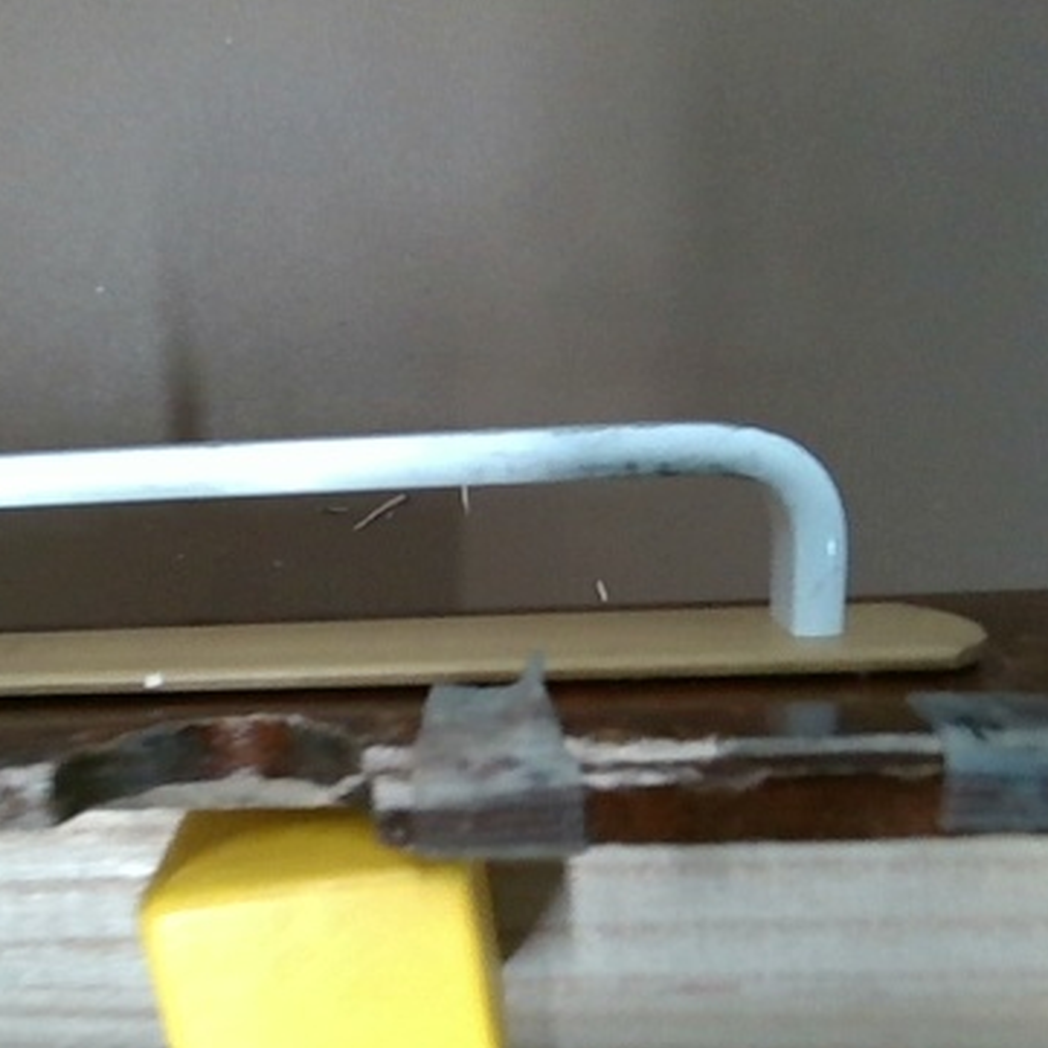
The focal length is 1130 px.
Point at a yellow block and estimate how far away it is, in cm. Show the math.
Location: (323, 959)
Edge pixels: (156, 1000), (497, 967)
Apparent span = sqrt((497 - 156)^2 + (1000 - 967)^2) = 343 px
True span: about 5.3 cm
Depth = focal length * true span / apparent span = 1130 * 5.3 / 343 = 17.5 cm
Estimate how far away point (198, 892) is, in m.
0.168
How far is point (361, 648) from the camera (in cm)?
16.7
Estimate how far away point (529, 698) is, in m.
0.143
